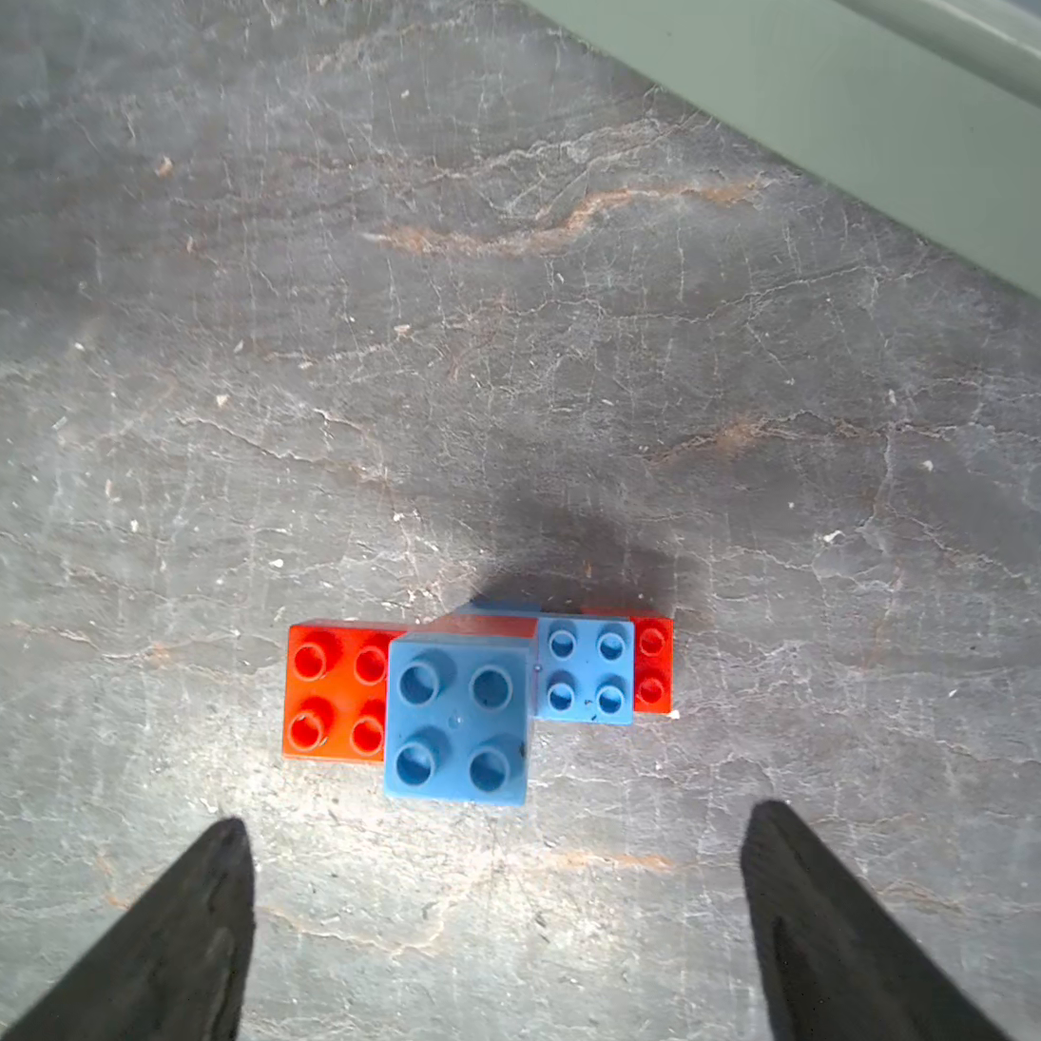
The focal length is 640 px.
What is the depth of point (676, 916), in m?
0.261
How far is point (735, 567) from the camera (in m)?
0.269
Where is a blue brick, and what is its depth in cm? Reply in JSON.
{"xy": [458, 688], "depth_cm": 14.2}
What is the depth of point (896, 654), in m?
0.260
